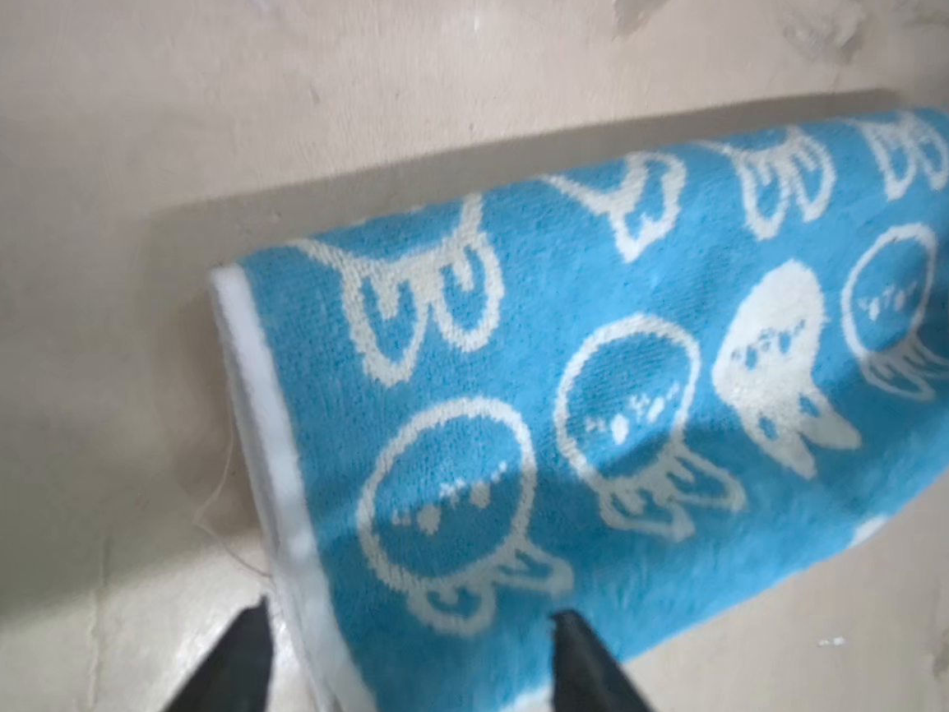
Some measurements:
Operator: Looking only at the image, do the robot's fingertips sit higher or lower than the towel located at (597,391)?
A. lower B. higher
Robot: A.
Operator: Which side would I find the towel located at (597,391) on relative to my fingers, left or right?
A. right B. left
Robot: A.
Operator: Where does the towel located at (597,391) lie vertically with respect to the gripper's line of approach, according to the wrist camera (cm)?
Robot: Up: 0.6 cm
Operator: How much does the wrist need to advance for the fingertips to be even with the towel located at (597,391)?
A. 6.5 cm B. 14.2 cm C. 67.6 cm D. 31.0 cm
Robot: A.
